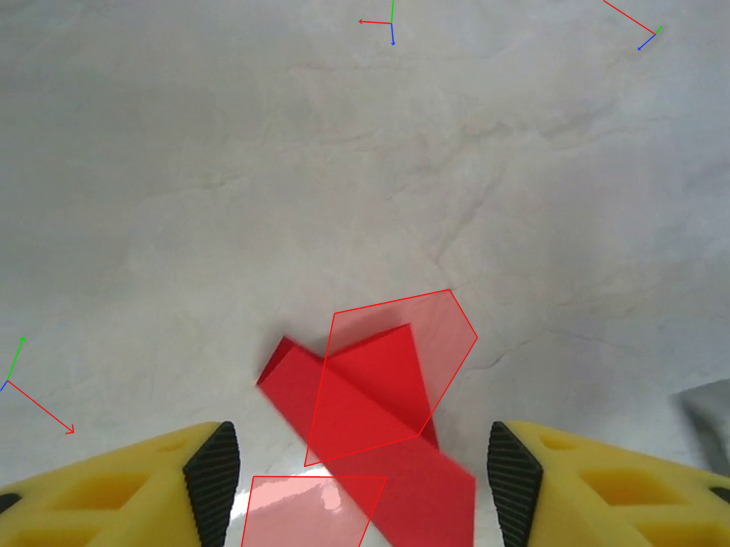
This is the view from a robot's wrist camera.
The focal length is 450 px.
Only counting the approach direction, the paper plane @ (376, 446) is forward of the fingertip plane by 7.7 centimetres.
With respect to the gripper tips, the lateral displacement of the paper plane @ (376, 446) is 0.8 centimetres to the right.
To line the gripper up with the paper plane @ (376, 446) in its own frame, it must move 8.3 centimetres down.
